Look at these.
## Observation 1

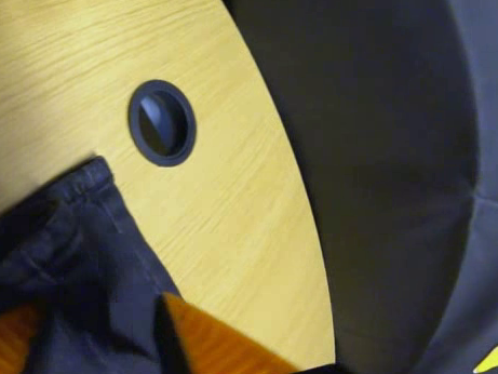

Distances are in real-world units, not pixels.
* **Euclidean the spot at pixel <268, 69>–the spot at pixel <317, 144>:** 0.091 m
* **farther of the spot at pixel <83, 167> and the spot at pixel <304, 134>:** the spot at pixel <304, 134>
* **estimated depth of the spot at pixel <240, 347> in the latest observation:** 0.104 m
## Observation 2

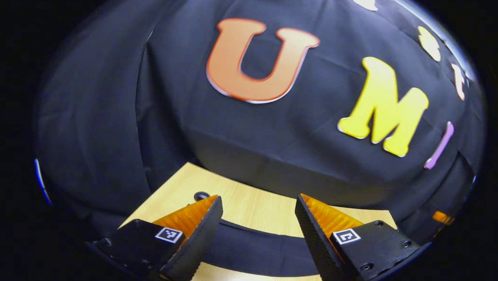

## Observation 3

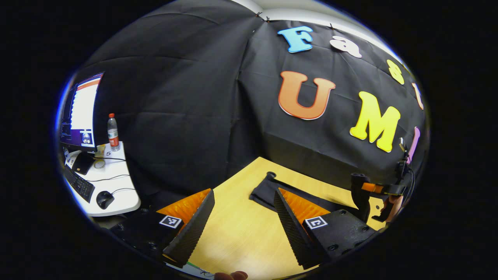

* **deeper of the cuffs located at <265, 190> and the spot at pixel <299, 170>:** the spot at pixel <299, 170>
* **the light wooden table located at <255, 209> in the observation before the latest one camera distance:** 0.453 m
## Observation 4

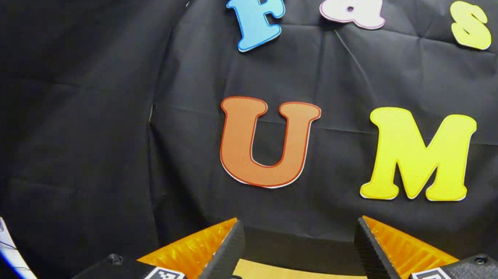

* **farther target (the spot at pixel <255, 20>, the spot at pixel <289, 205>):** the spot at pixel <255, 20>
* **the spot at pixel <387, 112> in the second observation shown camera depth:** 0.315 m
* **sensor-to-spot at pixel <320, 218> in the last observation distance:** 0.598 m
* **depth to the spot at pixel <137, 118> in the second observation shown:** 0.487 m
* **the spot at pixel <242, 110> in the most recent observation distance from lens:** 0.731 m
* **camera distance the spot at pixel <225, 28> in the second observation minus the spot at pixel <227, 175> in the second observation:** -0.206 m
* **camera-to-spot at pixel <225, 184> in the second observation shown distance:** 0.534 m
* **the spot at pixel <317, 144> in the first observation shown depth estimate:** 0.330 m
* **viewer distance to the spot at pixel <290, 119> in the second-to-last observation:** 0.642 m
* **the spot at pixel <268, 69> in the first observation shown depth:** 0.302 m
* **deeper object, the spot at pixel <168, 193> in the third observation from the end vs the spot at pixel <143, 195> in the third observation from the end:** the spot at pixel <143, 195> in the third observation from the end
